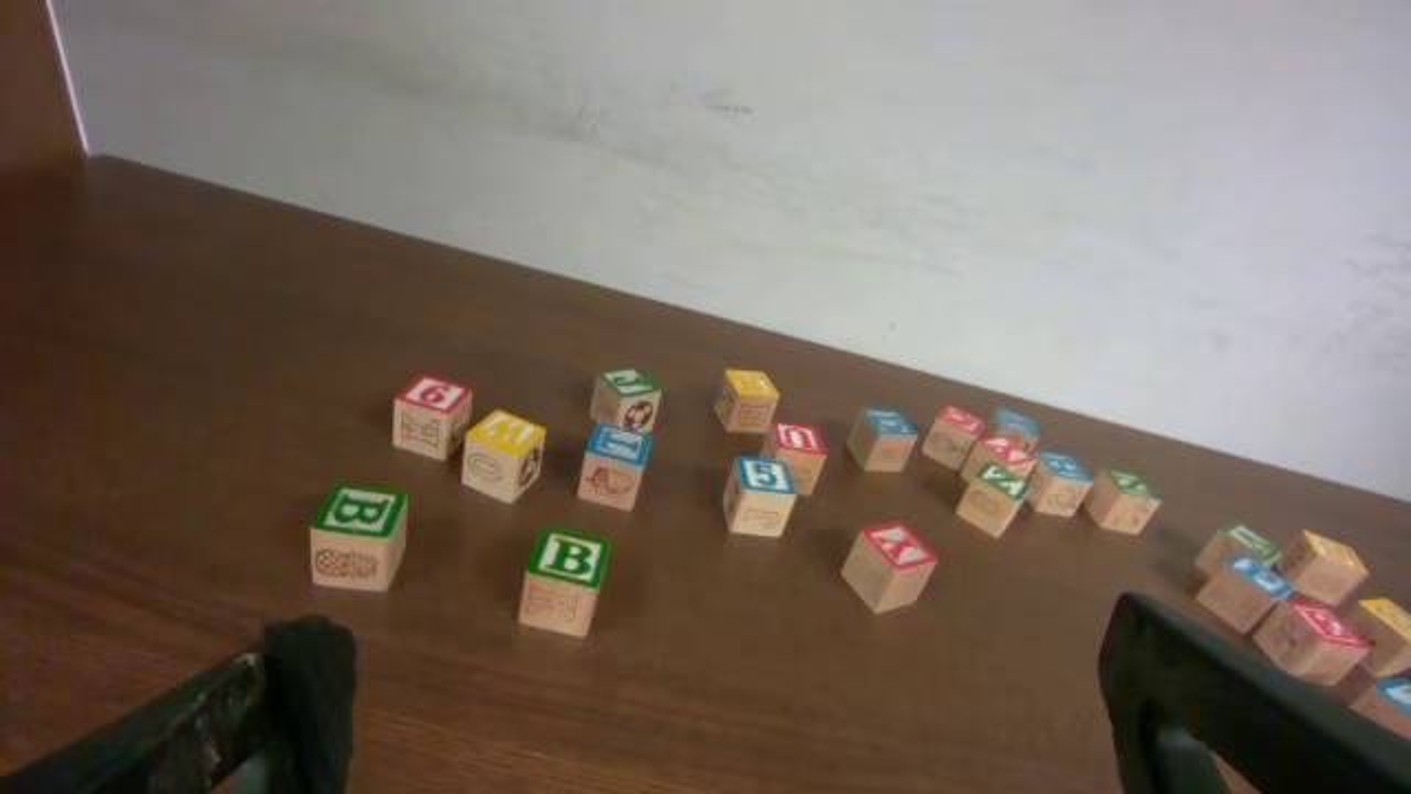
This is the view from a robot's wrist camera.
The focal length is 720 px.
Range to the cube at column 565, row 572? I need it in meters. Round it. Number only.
0.29
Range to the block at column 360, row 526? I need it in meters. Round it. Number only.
0.28
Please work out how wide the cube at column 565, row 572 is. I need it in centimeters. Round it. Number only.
3
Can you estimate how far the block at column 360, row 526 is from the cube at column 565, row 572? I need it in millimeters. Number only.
83
